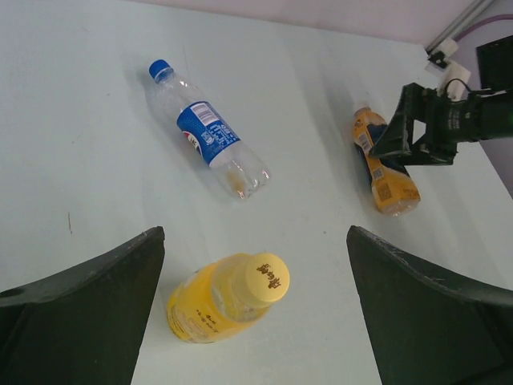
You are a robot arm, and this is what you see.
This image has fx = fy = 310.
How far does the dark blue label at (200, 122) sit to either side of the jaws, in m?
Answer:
left by 0.07
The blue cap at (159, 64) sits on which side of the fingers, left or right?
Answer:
left
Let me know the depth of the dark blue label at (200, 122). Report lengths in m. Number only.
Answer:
0.41
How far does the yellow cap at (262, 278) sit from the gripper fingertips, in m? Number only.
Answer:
0.04
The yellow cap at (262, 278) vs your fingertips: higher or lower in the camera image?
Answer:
lower
